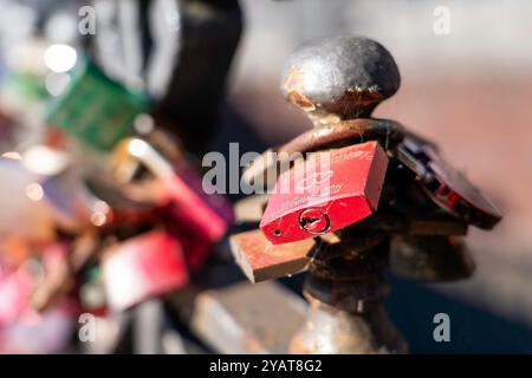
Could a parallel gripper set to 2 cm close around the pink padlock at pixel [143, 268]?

no

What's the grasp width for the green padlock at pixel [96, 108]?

4.8 cm

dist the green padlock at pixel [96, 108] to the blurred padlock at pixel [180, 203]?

7.3 cm

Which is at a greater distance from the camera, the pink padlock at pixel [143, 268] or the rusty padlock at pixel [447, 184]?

the pink padlock

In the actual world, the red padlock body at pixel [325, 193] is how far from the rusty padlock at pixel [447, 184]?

5.1 cm

